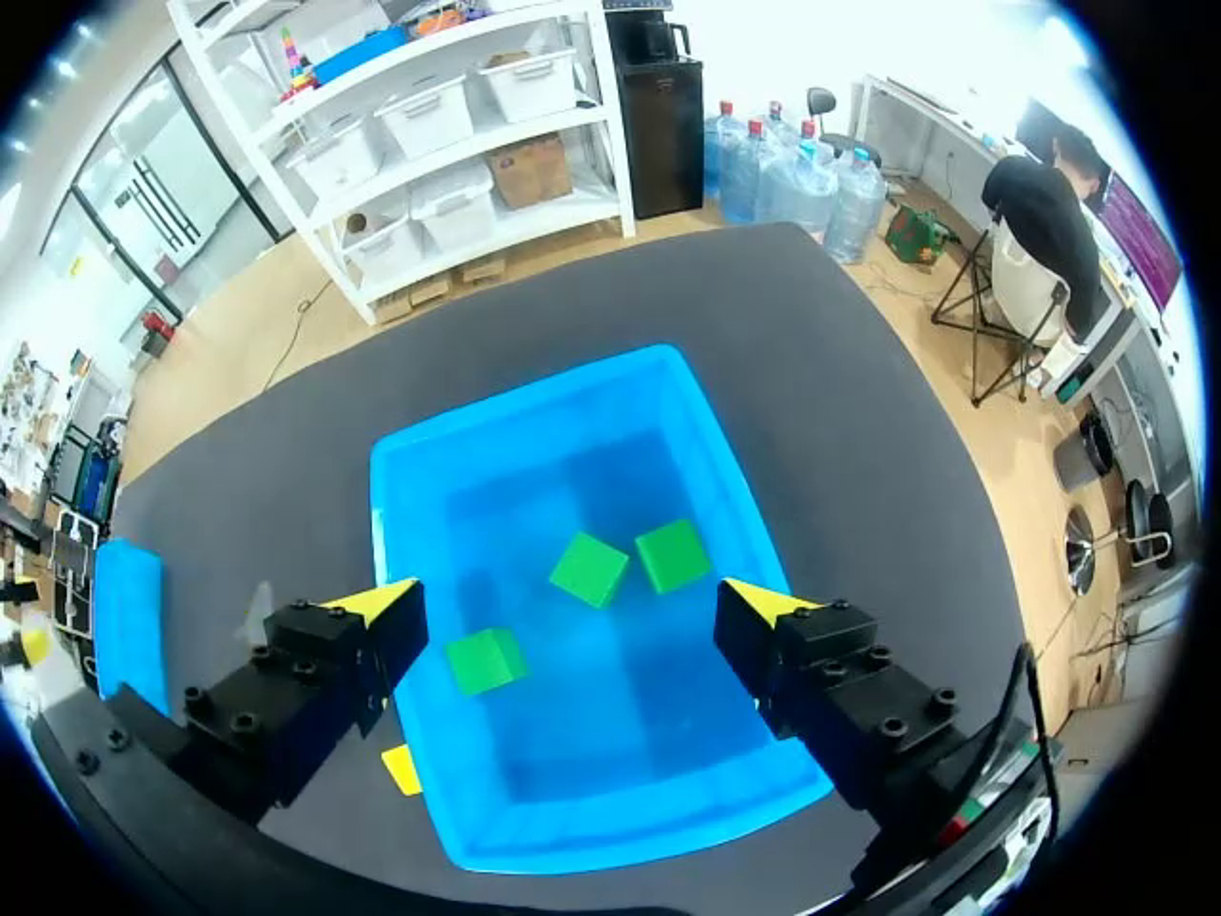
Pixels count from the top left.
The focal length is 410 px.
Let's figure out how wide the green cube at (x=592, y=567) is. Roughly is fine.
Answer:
Around 3 cm, I'd say.
